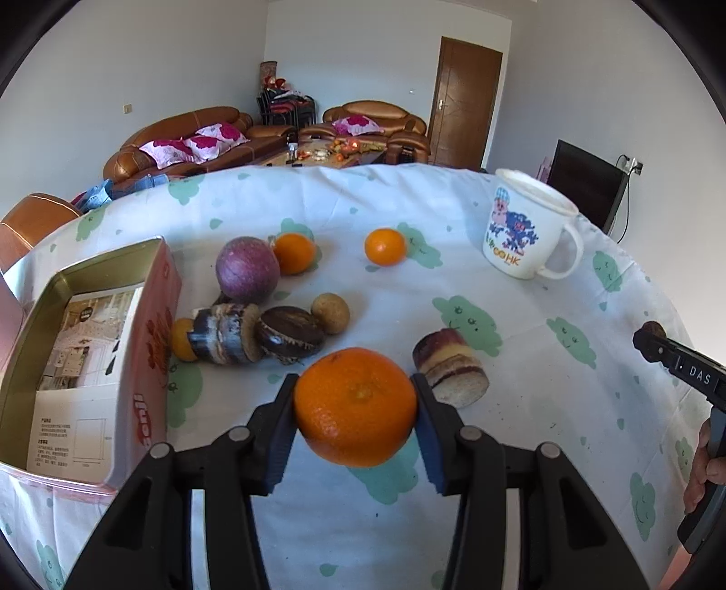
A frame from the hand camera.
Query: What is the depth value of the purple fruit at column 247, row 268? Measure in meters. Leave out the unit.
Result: 0.177
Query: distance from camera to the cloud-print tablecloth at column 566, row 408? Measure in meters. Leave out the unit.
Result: 0.153
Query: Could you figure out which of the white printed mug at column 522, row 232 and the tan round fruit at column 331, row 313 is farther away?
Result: white printed mug
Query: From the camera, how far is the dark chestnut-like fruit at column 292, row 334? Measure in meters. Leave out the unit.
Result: 0.153
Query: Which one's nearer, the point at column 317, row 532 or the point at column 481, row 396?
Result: point at column 317, row 532
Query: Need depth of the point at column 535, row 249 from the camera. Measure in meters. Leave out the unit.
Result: 0.234
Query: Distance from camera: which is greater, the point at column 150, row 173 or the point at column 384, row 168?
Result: point at column 150, row 173
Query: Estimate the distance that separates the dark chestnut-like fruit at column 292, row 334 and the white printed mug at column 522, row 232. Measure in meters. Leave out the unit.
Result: 0.232
